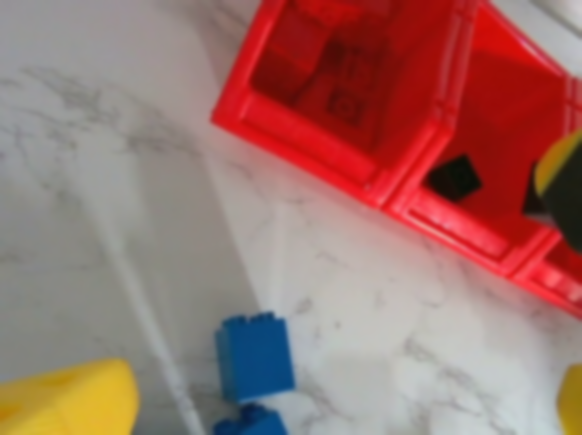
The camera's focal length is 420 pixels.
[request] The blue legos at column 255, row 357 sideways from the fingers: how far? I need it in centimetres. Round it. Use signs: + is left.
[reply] +5
